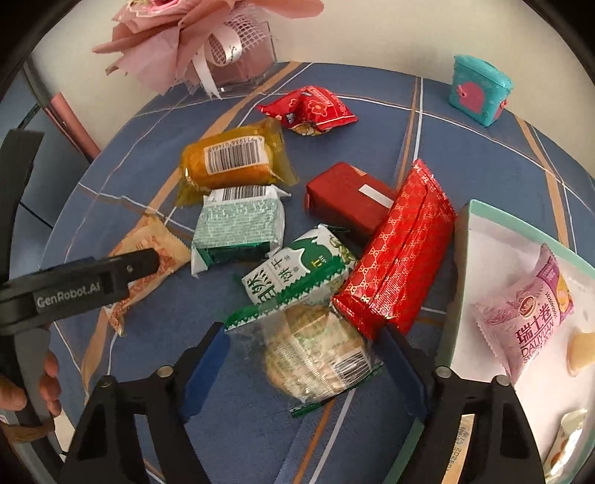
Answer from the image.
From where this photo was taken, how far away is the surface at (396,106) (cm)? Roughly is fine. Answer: 21 centimeters.
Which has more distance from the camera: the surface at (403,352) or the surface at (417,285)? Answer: The surface at (417,285).
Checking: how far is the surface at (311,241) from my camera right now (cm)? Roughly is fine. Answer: 13 centimeters.
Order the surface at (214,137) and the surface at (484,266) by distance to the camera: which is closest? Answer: The surface at (484,266).
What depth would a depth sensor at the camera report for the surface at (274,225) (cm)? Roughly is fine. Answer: 14 centimeters.
